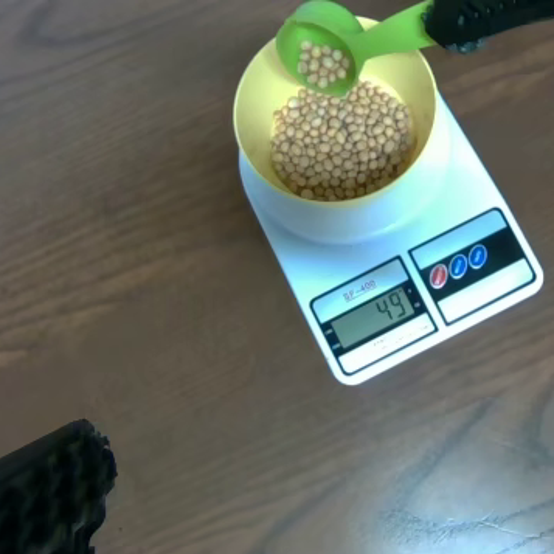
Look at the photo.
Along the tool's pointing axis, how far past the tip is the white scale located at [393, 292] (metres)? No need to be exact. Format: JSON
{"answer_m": 0.22}
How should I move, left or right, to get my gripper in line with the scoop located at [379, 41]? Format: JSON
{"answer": "right"}
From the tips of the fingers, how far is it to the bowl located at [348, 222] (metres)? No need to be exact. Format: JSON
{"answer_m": 0.22}
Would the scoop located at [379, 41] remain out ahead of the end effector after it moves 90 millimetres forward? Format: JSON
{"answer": true}
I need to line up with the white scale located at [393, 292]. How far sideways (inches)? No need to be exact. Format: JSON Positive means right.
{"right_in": 1}
